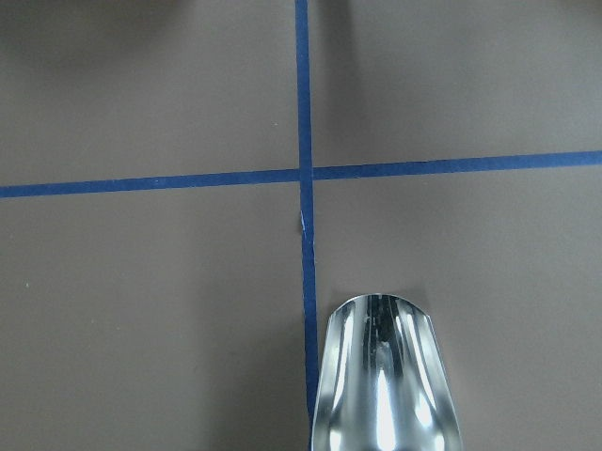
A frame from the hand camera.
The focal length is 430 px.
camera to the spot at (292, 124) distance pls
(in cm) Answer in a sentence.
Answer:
In camera coordinates, the spot at (292, 124) has a depth of 34.4 centimeters.
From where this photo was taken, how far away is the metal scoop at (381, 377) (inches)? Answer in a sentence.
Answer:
From the lens, the metal scoop at (381, 377) is about 12.0 inches away.
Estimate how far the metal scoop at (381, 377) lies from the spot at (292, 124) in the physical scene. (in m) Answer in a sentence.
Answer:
The real-world distance between the spot at (292, 124) and the metal scoop at (381, 377) is approximately 0.201 meters.
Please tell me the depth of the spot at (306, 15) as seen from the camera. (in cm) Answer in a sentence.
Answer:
From the viewpoint of this photo, the spot at (306, 15) is 34.7 centimeters away.
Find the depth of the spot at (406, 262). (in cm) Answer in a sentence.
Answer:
The spot at (406, 262) sits 32.7 centimeters from the camera.
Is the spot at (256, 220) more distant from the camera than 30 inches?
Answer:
nope
